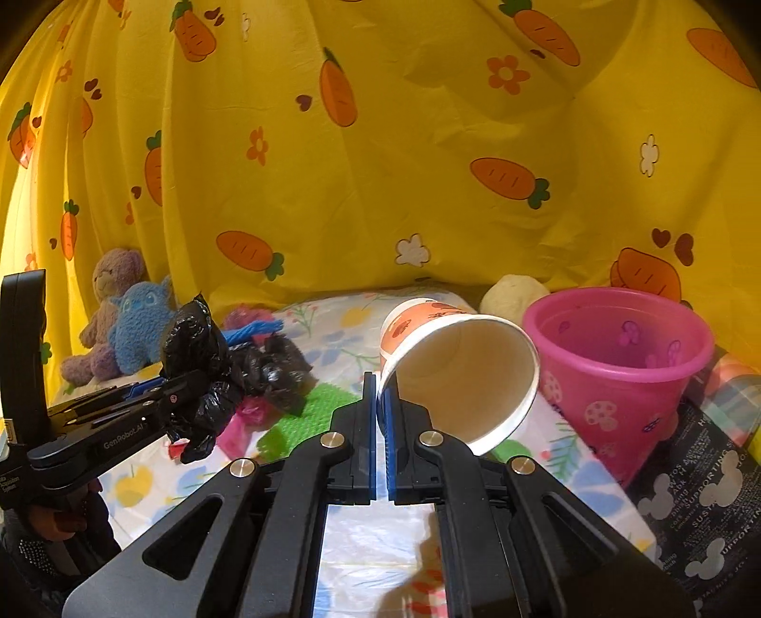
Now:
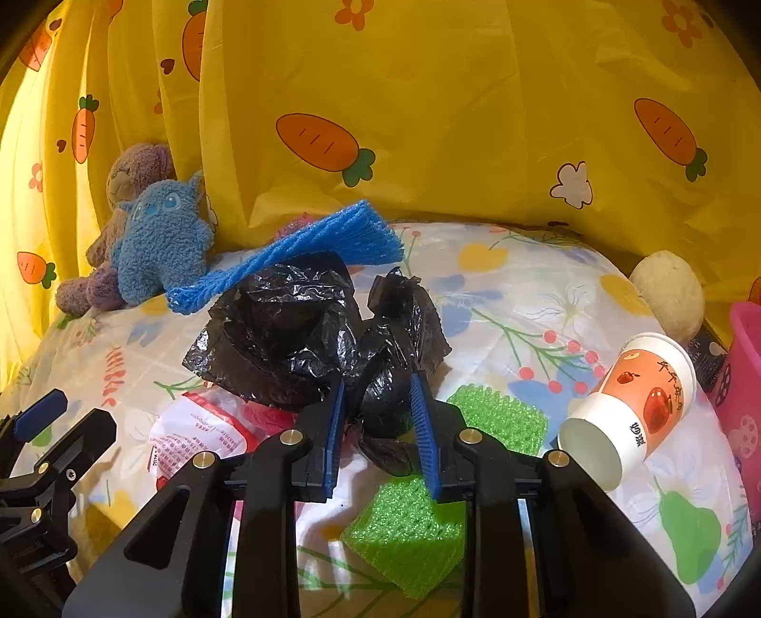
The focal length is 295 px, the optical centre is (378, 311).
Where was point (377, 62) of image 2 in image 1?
[275, 192]
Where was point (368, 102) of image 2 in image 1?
[273, 221]
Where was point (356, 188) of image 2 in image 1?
[275, 281]
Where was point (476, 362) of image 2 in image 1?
[335, 376]
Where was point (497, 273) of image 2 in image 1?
[362, 325]
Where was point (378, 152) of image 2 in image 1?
[285, 254]
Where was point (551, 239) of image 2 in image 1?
[412, 292]
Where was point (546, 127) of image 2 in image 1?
[382, 219]
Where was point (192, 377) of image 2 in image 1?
hidden
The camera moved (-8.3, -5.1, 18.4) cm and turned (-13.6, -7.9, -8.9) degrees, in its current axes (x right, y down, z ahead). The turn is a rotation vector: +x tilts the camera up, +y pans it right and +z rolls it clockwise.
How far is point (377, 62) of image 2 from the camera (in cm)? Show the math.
Match in image 1: (275, 192)
Lens distortion: too large to triangulate
Depth by eye ≈ 27.3 cm
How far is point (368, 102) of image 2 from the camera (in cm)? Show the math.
Match in image 1: (273, 221)
Lens distortion: too large to triangulate
Depth by eye ≈ 32.1 cm
